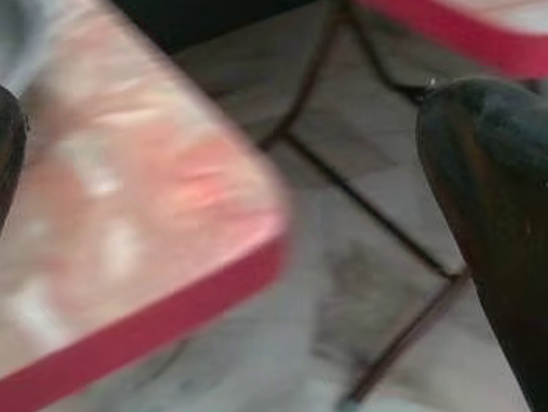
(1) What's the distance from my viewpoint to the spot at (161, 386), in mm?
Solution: 879 mm
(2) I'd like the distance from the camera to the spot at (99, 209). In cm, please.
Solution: 19.8 cm
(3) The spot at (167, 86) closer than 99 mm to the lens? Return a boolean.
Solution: false
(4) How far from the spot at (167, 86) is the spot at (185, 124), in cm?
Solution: 2.3 cm
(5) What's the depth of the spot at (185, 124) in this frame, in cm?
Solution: 22.6 cm
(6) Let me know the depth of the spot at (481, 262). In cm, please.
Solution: 8.6 cm
